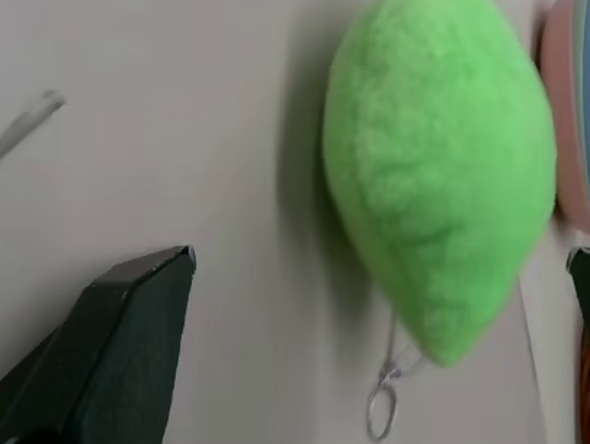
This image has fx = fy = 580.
what depth is the point at (423,128) at
Tell me briefly. Answer: Its depth is about 4.6 inches.
If I'm looking through this camera, how far away is the toy at (441,157)? Tell me briefly. Answer: Depth: 4.7 inches.
For the point at (333,337) and the point at (205,205), how much farther from the camera is the first? Tell me briefly. Answer: 1.5 inches.
How far is the point at (205,205) away from the toy at (441,157)? Tell me briefly. Answer: roughly 2.0 inches
